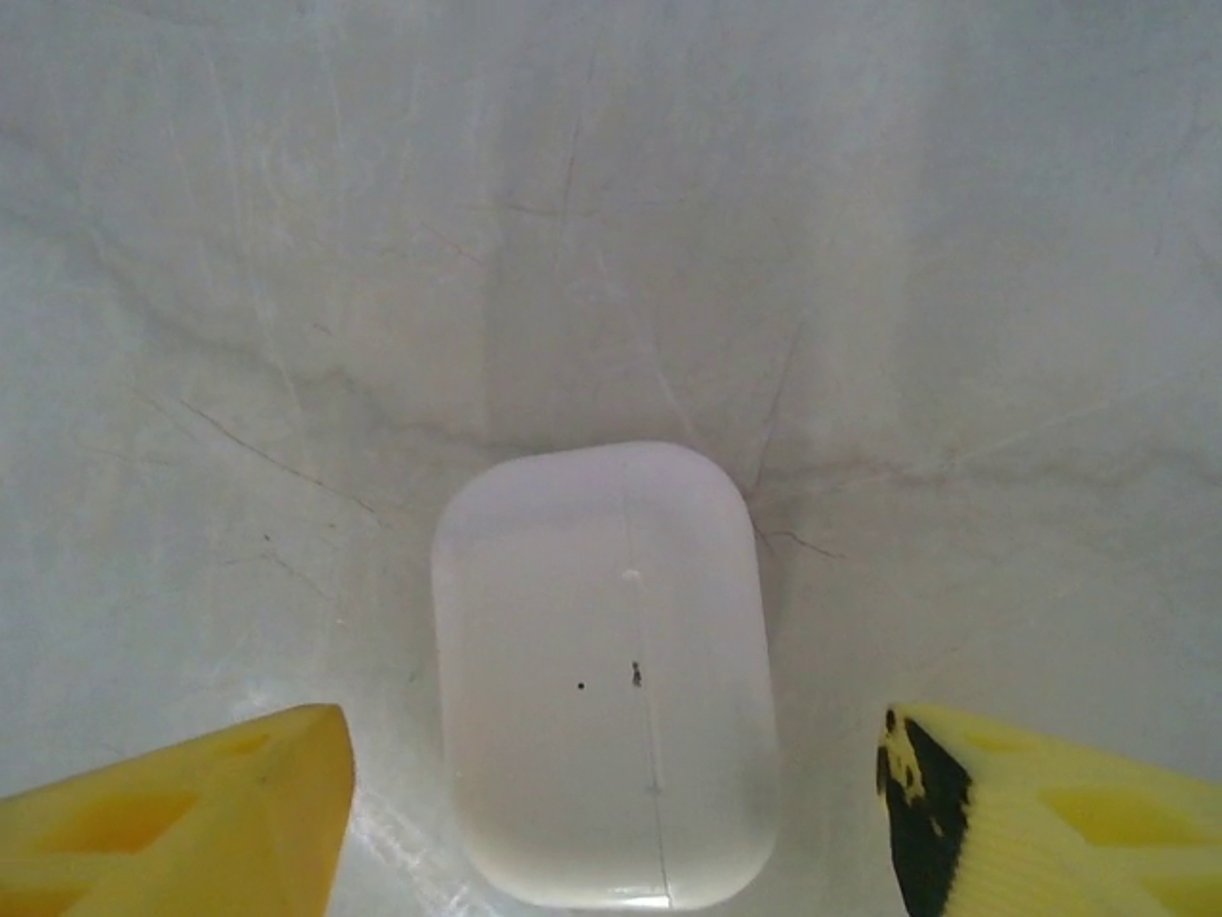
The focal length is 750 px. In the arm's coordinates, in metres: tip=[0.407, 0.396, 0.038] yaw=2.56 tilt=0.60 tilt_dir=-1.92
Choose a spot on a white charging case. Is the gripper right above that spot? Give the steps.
White charging case: pixel (608, 669)
Where the gripper would land: (614, 744)
Gap right in the image ~ 0.000 m
Gap up in the image ~ 0.009 m
Image right, in the arm's axes = (cos(yaw), sin(yaw)) = (cos(2.56), sin(2.56)) = (-0.836, 0.549)
Image up, in the arm's axes = (-sin(yaw), cos(yaw)) = (-0.549, -0.836)
Move = gap right * image right + gap up * image up = 0.000 * (-0.836, 0.549) + 0.009 * (-0.549, -0.836) = (-0.005, -0.008) m
Goal = tip + move = (0.407, 0.396) + (-0.005, -0.008) = (0.402, 0.388) m
Length of the move = sqrt((-0.005)**2 + (-0.008)**2) = 0.009 m
Lined up (within 0.02 m)? 0.009 < 0.02, so yes
